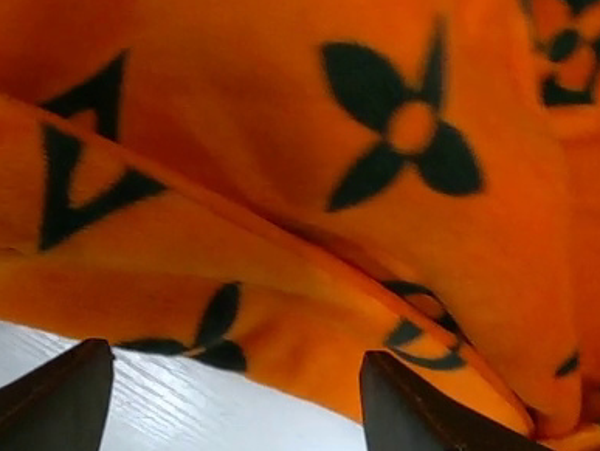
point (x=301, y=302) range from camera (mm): 190
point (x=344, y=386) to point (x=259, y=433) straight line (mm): 41
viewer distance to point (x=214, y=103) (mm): 153
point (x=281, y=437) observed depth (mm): 241
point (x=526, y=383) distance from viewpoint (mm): 236
